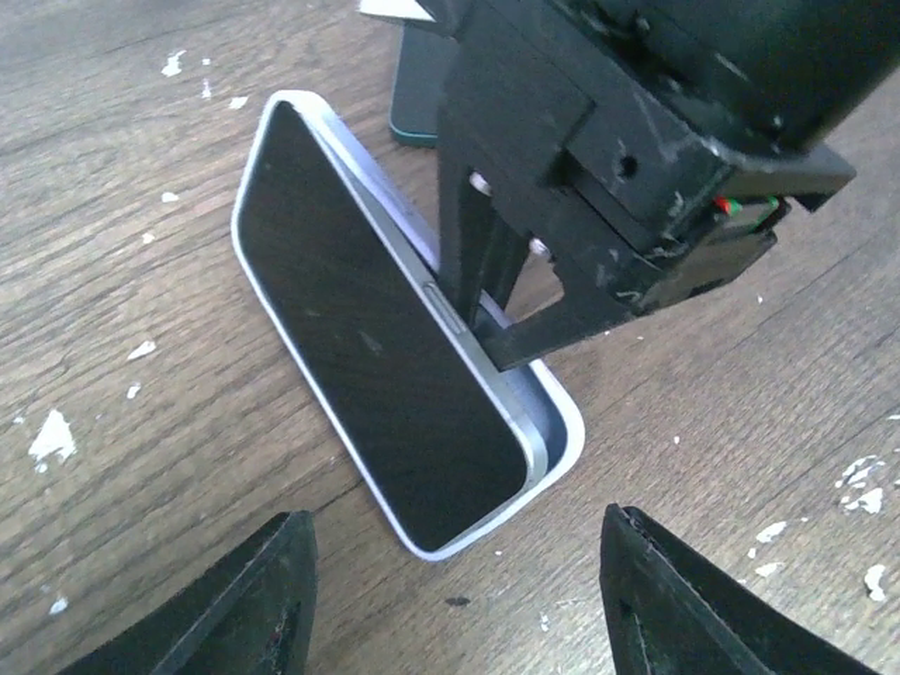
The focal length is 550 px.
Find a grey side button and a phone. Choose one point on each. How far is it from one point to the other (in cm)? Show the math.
Grey side button: at (445, 310), depth: about 15.1 cm
Phone: at (442, 439), depth: about 15.8 cm
Offset across the image: about 3.7 cm
Depth offset = 15.8 - 15.1 = 0.7 cm
Straight-line distance = sqrt(offset across the image^2 + depth offset^2) = sqrt(3.7^2 + 0.7^2) = 3.8 cm
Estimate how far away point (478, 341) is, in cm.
16.0
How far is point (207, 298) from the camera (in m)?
0.225
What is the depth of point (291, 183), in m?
0.182
